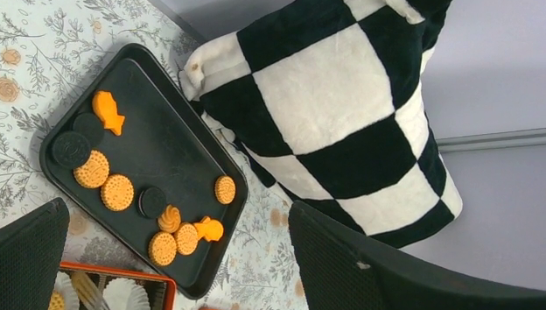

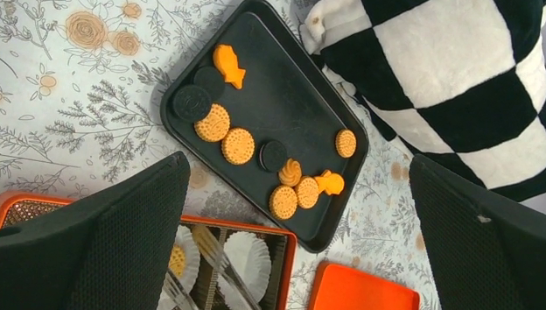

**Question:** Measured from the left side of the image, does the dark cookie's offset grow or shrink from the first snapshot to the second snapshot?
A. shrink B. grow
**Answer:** B

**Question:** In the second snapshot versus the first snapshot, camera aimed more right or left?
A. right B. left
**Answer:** B

